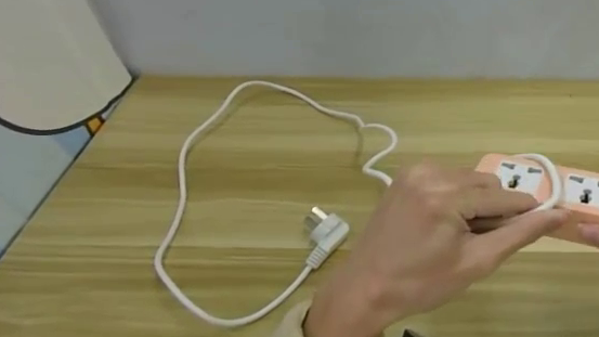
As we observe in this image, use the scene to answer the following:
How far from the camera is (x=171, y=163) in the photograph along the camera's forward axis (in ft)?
2.52

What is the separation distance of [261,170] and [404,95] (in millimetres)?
207

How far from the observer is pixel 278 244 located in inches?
24.47

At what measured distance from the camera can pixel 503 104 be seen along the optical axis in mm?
678

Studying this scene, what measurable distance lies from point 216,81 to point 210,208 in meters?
0.26

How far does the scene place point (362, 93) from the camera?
74.6 centimetres

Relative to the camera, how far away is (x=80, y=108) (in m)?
0.80

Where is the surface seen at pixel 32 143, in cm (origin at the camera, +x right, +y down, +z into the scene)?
(-28.8, -3.8, 74.3)

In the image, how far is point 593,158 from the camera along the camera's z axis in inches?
22.91

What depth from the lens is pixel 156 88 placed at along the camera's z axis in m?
0.86

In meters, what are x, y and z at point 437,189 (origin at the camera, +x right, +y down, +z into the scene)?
(0.072, 0.014, 0.291)

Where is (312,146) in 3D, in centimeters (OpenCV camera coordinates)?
(1.7, -3.0, 70.7)

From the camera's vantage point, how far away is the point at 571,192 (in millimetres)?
338

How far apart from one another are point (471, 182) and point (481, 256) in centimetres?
4.7

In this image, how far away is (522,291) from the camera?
0.51 metres

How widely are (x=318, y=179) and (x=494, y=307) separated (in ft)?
0.86
